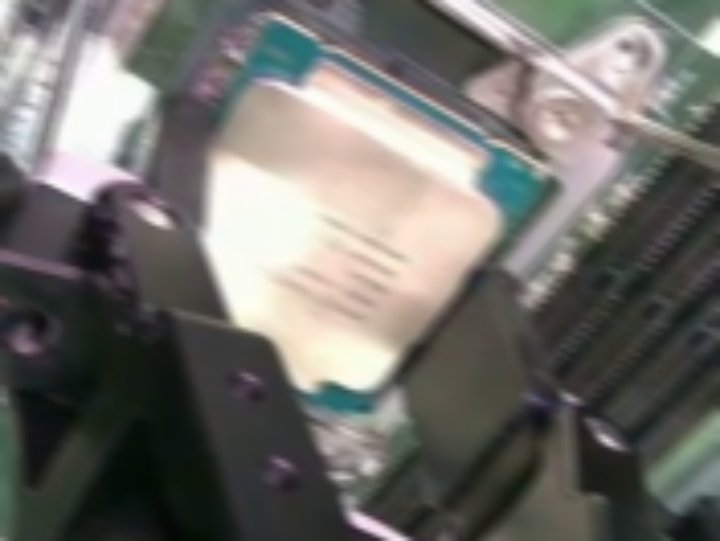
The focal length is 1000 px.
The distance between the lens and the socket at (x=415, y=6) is 142 millimetres.
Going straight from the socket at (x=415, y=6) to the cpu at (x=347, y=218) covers 31 millimetres.
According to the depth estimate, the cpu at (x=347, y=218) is 143 millimetres from the camera.
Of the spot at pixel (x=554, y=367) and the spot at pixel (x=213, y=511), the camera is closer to the spot at pixel (x=213, y=511).
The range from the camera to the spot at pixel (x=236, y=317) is 150 millimetres.
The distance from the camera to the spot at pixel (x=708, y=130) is 156 millimetres.
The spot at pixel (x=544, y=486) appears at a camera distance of 115 millimetres.
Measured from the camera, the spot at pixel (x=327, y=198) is 141 millimetres away.
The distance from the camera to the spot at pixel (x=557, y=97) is 146 millimetres.
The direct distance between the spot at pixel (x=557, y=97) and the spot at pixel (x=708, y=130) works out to 27 millimetres.
